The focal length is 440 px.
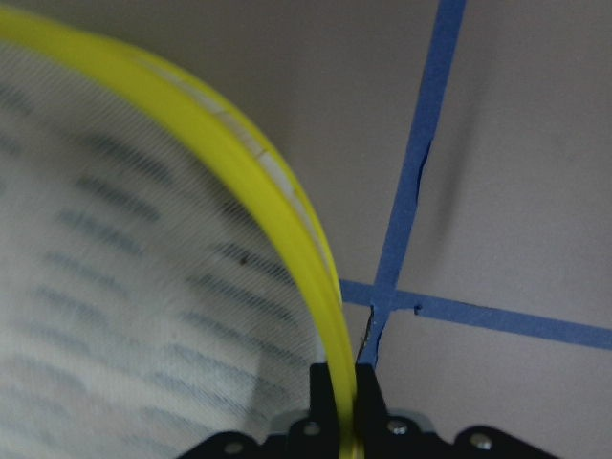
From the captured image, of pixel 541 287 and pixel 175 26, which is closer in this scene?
pixel 175 26

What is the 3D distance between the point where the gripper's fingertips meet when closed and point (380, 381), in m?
0.045

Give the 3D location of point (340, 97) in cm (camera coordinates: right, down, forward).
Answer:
(1.1, -5.0, 16.9)

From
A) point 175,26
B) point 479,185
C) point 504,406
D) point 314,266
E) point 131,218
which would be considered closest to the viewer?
point 314,266

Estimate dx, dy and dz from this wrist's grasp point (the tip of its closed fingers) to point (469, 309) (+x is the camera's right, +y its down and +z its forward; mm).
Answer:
(58, -24, 34)

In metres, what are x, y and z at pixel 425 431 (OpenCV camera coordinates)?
(0.029, 0.053, 0.114)

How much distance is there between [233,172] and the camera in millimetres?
103

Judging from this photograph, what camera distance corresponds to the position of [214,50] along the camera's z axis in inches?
6.41

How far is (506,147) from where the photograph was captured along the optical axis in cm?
17.8

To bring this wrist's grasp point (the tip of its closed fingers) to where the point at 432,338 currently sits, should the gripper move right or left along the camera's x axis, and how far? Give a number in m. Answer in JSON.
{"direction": "right", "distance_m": 0.043}

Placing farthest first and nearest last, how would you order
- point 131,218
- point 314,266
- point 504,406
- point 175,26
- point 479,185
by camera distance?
1. point 504,406
2. point 479,185
3. point 175,26
4. point 131,218
5. point 314,266

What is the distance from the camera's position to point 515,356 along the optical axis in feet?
0.656

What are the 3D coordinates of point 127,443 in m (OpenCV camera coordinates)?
(-0.066, 0.078, 0.157)

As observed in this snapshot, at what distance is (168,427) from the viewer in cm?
15.5

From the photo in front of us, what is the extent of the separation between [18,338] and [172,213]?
7.1cm

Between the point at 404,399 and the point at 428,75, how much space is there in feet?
0.461

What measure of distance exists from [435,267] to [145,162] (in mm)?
122

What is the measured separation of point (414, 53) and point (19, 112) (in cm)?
13.3

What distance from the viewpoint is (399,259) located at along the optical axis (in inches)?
7.32

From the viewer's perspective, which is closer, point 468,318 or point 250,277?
point 250,277

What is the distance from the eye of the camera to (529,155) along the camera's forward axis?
0.179m

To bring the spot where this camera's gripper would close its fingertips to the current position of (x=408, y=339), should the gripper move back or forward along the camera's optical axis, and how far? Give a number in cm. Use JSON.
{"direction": "forward", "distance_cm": 3.5}

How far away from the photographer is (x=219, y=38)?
16.2cm

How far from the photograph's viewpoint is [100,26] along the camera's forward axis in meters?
0.159

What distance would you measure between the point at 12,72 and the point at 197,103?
0.202 feet

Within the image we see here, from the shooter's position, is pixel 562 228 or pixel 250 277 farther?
pixel 562 228

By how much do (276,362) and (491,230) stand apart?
10.5cm
